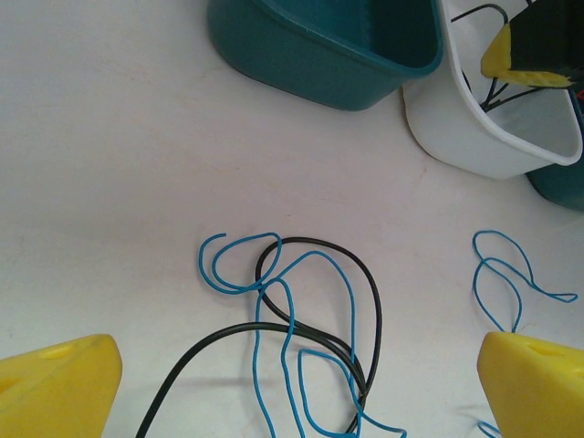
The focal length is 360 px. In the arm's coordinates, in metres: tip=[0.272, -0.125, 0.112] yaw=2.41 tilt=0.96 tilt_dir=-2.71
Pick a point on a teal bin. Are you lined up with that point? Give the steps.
Teal bin: pixel (558, 182)
Going straight down, the gripper lands at: (199, 360)
Offset right in the image ≈ 0.329 m
Offset up in the image ≈ 0.162 m
Image right, in the arm's axes = (cos(yaw), sin(yaw)) = (cos(2.41), sin(2.41)) = (-0.744, 0.668)
Image up, in the arm's axes = (-sin(yaw), cos(yaw)) = (-0.668, -0.744)
Move = offset right * image right + offset up * image up = 0.329 * (-0.744, 0.668) + 0.162 * (-0.668, -0.744) = (-0.353, 0.099) m
Goal = tip + move = (0.272, -0.125) + (-0.353, 0.099) = (-0.081, -0.026) m
Length of the move = sqrt((-0.353)^2 + 0.099^2) = 0.367 m
Lined up (within 0.02 m)? 0.367 >= 0.02, so no
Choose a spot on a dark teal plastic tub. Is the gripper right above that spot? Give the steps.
Dark teal plastic tub: pixel (339, 54)
Going straight down, the gripper lands at: (199, 360)
Offset right in the image ≈ 0.048 m
Offset up in the image ≈ 0.162 m
Image right, in the arm's axes = (cos(yaw), sin(yaw)) = (cos(2.41), sin(2.41)) = (-0.744, 0.668)
Image up, in the arm's axes = (-sin(yaw), cos(yaw)) = (-0.668, -0.744)
Move = offset right * image right + offset up * image up = 0.048 * (-0.744, 0.668) + 0.162 * (-0.668, -0.744) = (-0.144, -0.088) m
Goal = tip + move = (0.272, -0.125) + (-0.144, -0.088) = (0.128, -0.213) m
Length of the move = sqrt((-0.144)^2 + (-0.088)^2) = 0.169 m
Lined up (within 0.02 m)? 0.169 >= 0.02, so no
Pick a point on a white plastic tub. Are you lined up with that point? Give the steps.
White plastic tub: pixel (517, 150)
Going straight down, the gripper lands at: (199, 360)
Offset right in the image ≈ 0.210 m
Offset up in the image ≈ 0.147 m
Image right, in the arm's axes = (cos(yaw), sin(yaw)) = (cos(2.41), sin(2.41)) = (-0.744, 0.668)
Image up, in the arm's axes = (-sin(yaw), cos(yaw)) = (-0.668, -0.744)
Move = offset right * image right + offset up * image up = 0.210 * (-0.744, 0.668) + 0.147 * (-0.668, -0.744) = (-0.254, 0.031) m
Goal = tip + move = (0.272, -0.125) + (-0.254, 0.031) = (0.018, -0.094) m
Length of the move = sqrt((-0.254)^2 + 0.031^2) = 0.256 m
Lined up (within 0.02 m)? 0.256 >= 0.02, so no
